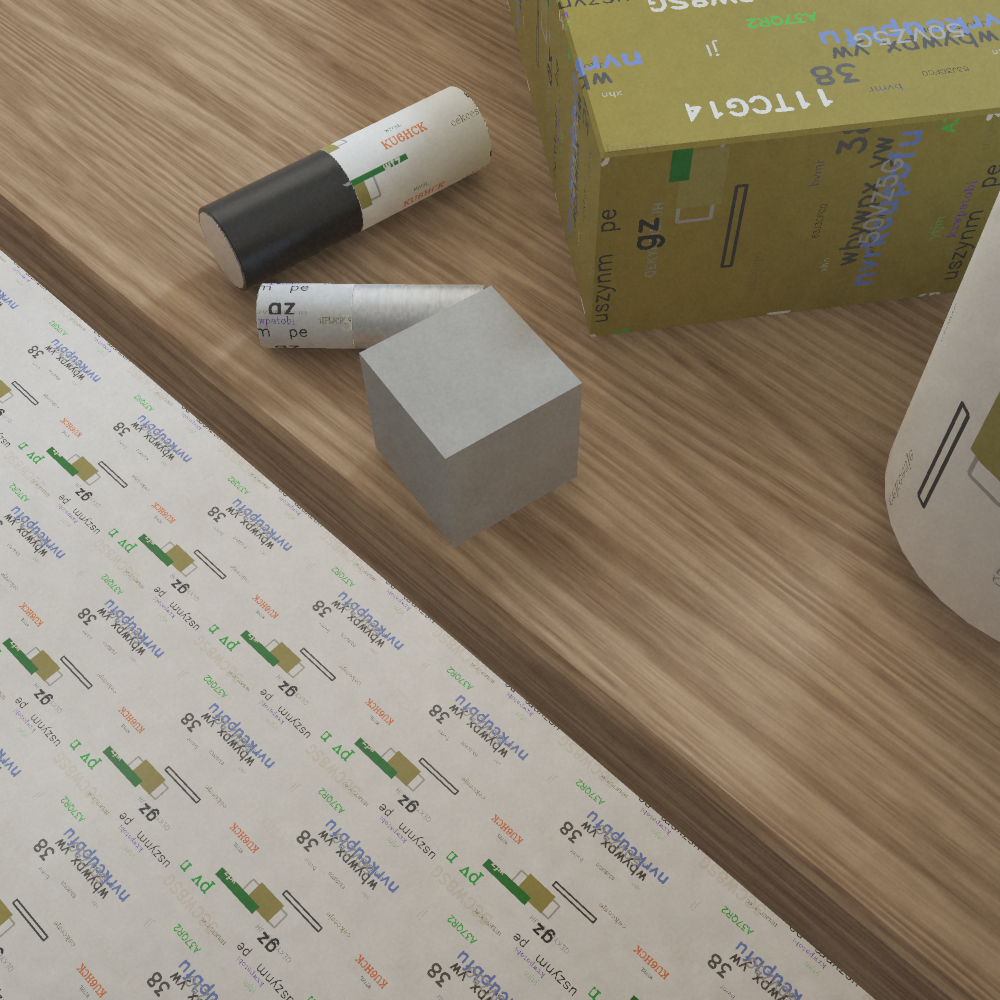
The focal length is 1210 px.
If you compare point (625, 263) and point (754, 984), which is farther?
point (754, 984)

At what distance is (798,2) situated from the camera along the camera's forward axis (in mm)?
256

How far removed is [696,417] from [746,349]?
2.3cm

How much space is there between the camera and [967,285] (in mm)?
199

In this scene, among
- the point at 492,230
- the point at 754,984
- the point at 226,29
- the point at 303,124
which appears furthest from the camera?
the point at 754,984

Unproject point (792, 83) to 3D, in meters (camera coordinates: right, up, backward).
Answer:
(0.058, 0.083, -0.241)

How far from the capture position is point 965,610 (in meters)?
0.224

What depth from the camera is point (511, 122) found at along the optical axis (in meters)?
0.317

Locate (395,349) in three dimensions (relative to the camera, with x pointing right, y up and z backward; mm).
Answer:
(-20, 29, -234)

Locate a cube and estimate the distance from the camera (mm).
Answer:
(473,413), 224 mm

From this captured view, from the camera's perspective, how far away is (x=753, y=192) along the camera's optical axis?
0.244 meters

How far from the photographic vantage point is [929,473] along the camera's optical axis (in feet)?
0.713

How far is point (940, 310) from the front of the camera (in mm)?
277

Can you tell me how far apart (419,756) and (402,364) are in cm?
84.8

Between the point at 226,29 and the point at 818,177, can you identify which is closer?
the point at 818,177

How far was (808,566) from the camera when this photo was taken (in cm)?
24.0

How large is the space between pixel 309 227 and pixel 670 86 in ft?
0.287

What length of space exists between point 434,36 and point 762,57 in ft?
0.404
